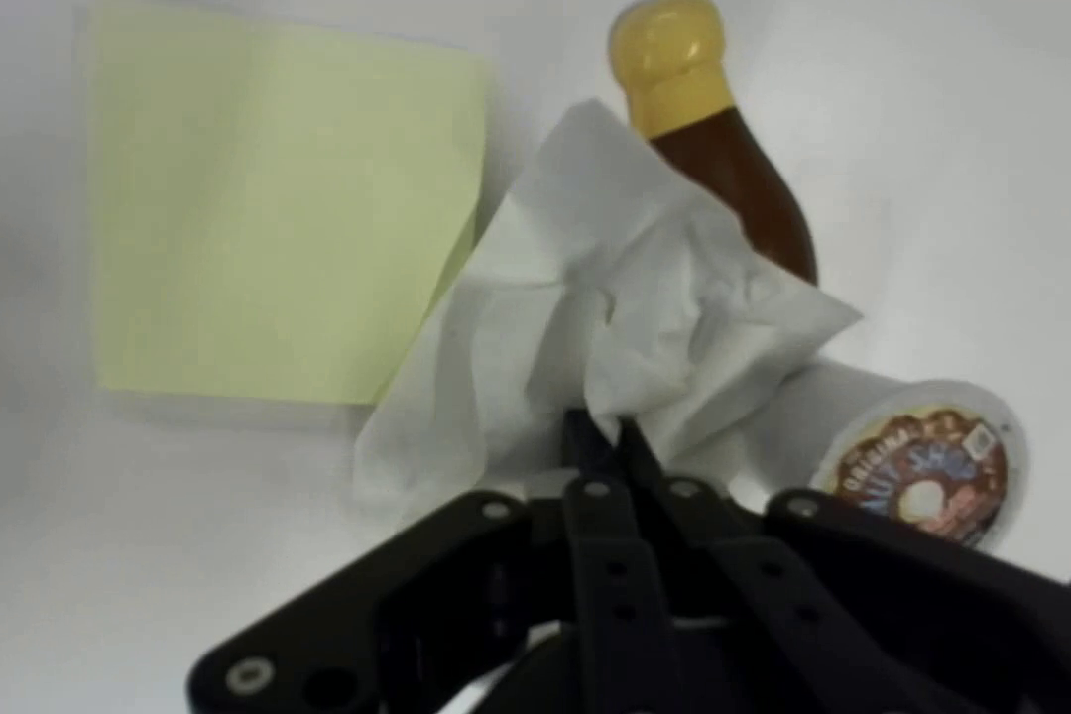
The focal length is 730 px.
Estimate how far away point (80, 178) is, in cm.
15.1
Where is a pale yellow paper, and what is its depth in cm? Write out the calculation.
Location: (290, 135)
Opposite edges: (91, 195), (471, 218)
Apparent size = √((471 - 91)² + (218 - 195)²) = 381 px
True size ≈ 7.7 cm
Depth = focal length × true size / apparent size = 730 × 7.7 / 381 = 14.8 cm
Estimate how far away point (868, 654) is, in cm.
7.9
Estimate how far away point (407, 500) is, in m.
0.175
